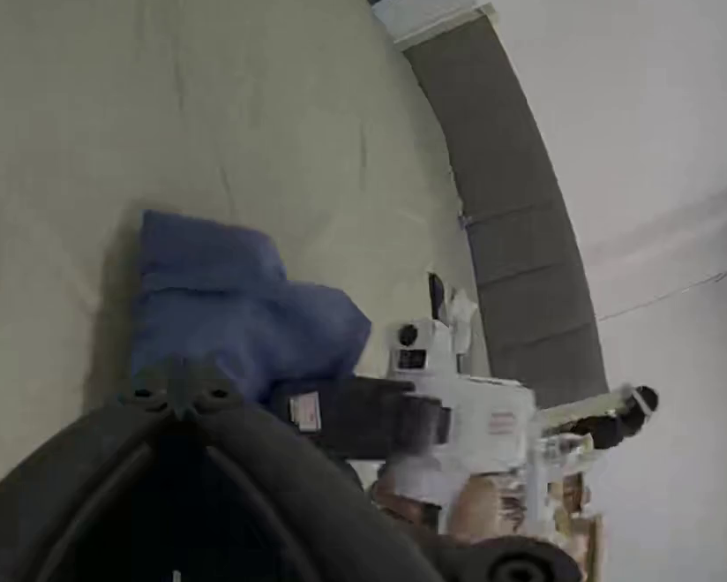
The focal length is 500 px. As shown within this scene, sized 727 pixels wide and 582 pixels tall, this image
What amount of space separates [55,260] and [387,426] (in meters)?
0.205

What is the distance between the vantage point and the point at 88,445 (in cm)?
7.4

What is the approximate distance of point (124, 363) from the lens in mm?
209

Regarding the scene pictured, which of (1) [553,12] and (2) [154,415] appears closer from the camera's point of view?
(2) [154,415]

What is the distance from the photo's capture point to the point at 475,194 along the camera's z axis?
130.9 cm

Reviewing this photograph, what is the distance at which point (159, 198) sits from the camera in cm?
24.8

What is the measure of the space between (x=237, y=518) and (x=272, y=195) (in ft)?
1.055

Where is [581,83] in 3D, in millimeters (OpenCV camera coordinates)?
(1040, -830, 2055)

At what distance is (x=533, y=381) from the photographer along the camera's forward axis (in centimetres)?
118.1

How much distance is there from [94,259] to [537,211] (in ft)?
3.977

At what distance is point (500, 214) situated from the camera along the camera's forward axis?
4.205 ft

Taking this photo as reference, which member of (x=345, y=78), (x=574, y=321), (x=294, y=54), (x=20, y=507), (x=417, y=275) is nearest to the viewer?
(x=20, y=507)

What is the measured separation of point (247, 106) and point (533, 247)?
1.018m

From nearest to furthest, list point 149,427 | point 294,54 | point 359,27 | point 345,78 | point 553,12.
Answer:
point 149,427 → point 294,54 → point 345,78 → point 359,27 → point 553,12

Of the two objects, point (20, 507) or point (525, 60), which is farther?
point (525, 60)

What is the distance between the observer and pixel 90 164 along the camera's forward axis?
202 millimetres

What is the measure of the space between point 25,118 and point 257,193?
0.201m

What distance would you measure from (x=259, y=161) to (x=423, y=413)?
0.219 meters

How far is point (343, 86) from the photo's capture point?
2.208ft

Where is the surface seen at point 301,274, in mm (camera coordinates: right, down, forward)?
(-50, -13, 404)

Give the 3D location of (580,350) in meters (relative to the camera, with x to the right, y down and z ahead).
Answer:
(0.520, 0.161, 1.168)

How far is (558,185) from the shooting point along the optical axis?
125.9 cm

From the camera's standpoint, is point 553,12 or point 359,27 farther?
point 553,12
